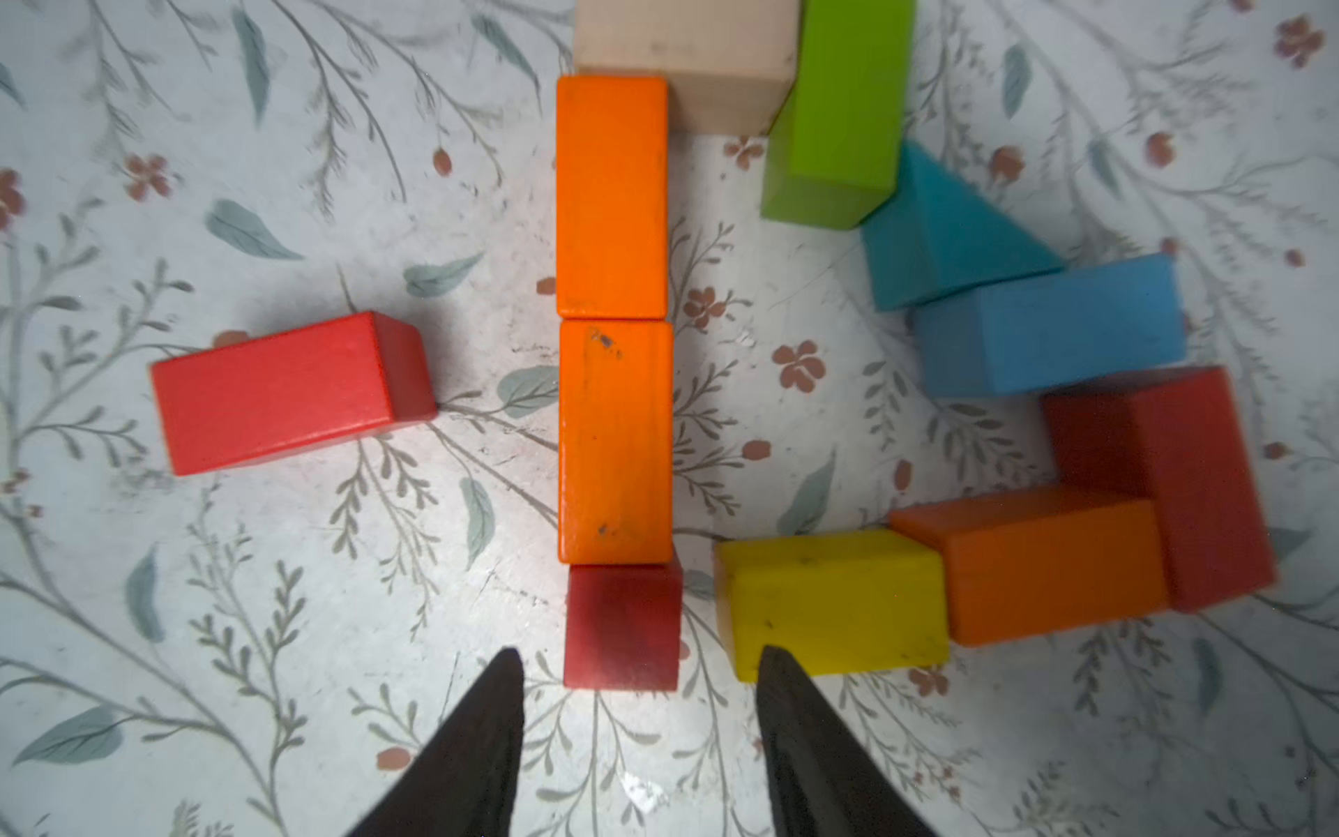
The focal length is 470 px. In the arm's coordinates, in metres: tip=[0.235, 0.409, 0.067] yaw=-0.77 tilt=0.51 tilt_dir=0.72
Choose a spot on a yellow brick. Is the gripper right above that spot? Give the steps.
Yellow brick: pixel (834, 597)
Going straight down, the gripper lands at: (647, 627)
Gap right in the image ≈ 0.049 m
Gap up in the image ≈ 0.006 m
Image right, in the arm's axes = (cos(yaw), sin(yaw)) = (cos(-0.77), sin(-0.77)) = (0.718, -0.696)
Image up, in the arm's axes = (-sin(yaw), cos(yaw)) = (0.696, 0.718)
Move = gap right · image right + gap up · image up = 0.049 · (0.718, -0.696) + 0.006 · (0.696, 0.718) = (0.039, -0.030) m
New position = tip + move = (0.235, 0.409) + (0.039, -0.030) = (0.274, 0.379) m
Length of the move = √(0.039² + (-0.030)²) = 0.049 m
Lined up (within 0.02 m)? 0.049 ≥ 0.02, so no
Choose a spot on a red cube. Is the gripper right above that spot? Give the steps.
Red cube: pixel (625, 600)
Going straight down, the gripper lands at: (647, 627)
Gap right in the image ≈ -0.006 m
Gap up in the image ≈ 0.006 m
Image right, in the arm's axes = (cos(yaw), sin(yaw)) = (cos(-0.77), sin(-0.77)) = (0.718, -0.696)
Image up, in the arm's axes = (-sin(yaw), cos(yaw)) = (0.696, 0.718)
Move = gap right · image right + gap up · image up = -0.006 · (0.718, -0.696) + 0.006 · (0.696, 0.718) = (0.000, 0.008) m
New position = tip + move = (0.235, 0.409) + (0.000, 0.008) = (0.235, 0.417) m
Length of the move = √(0.000² + 0.008²) = 0.008 m
Lined up (within 0.02 m)? 0.008 < 0.02, so yes
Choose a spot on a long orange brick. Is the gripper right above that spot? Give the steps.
Long orange brick: pixel (616, 361)
Going straight down, the gripper lands at: (647, 627)
Gap right in the image ≈ -0.008 m
Gap up in the image ≈ 0.063 m
Image right, in the arm's axes = (cos(yaw), sin(yaw)) = (cos(-0.77), sin(-0.77)) = (0.718, -0.696)
Image up, in the arm's axes = (-sin(yaw), cos(yaw)) = (0.696, 0.718)
Move = gap right · image right + gap up · image up = -0.008 · (0.718, -0.696) + 0.063 · (0.696, 0.718) = (0.038, 0.051) m
New position = tip + move = (0.235, 0.409) + (0.038, 0.051) = (0.273, 0.460) m
Length of the move = √(0.038² + 0.051²) = 0.064 m
Lined up (within 0.02 m)? 0.064 ≥ 0.02, so no
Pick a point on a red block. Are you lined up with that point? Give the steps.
Red block: pixel (262, 399)
Going straight down, the gripper lands at: (647, 627)
Gap right in the image ≈ -0.098 m
Gap up in the image ≈ 0.054 m
Image right, in the arm's axes = (cos(yaw), sin(yaw)) = (cos(-0.77), sin(-0.77)) = (0.718, -0.696)
Image up, in the arm's axes = (-sin(yaw), cos(yaw)) = (0.696, 0.718)
Move = gap right · image right + gap up · image up = -0.098 · (0.718, -0.696) + 0.054 · (0.696, 0.718) = (-0.033, 0.107) m
New position = tip + move = (0.235, 0.409) + (-0.033, 0.107) = (0.202, 0.516) m
Length of the move = √((-0.033)² + 0.107²) = 0.112 m
Lined up (within 0.02 m)? 0.112 ≥ 0.02, so no
